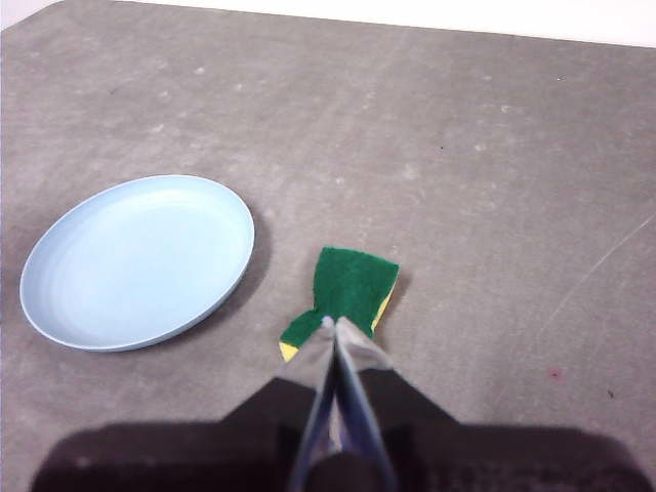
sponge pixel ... (349, 291)
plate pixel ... (138, 258)
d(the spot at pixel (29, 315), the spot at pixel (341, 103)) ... 404 millimeters
